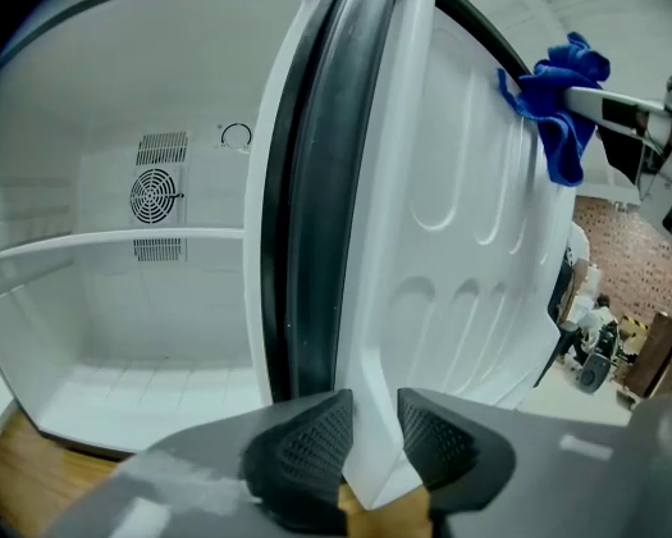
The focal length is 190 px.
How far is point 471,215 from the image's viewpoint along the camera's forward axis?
0.12 metres

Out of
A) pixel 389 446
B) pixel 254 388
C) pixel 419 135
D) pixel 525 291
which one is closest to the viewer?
pixel 389 446

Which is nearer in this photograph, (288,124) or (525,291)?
(288,124)

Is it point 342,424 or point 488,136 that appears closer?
point 342,424

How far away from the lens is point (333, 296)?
0.10 m

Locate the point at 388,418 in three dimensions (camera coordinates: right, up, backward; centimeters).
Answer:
(2.6, -8.2, -8.5)

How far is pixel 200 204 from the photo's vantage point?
26.9 centimetres

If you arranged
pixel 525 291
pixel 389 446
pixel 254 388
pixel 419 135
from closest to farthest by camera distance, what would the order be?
pixel 389 446, pixel 419 135, pixel 525 291, pixel 254 388

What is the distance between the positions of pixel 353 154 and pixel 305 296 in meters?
0.08

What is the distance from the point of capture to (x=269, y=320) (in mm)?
105

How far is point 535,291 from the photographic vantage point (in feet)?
0.59

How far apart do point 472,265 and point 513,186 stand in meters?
0.09

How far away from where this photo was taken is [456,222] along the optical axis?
12.1 centimetres

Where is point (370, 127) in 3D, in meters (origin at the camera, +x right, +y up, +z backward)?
(0.016, 0.076, -0.091)

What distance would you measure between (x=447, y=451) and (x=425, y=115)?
0.19 metres

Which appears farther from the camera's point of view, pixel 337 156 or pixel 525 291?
pixel 525 291

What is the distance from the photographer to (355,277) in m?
0.10

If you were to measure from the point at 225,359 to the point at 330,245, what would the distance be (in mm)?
303

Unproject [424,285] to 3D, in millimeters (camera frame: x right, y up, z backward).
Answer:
(60, -10, -123)

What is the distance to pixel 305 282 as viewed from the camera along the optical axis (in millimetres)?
100

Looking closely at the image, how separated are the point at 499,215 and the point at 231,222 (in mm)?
338

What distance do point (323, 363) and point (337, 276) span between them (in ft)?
0.17

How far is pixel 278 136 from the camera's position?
0.09 m
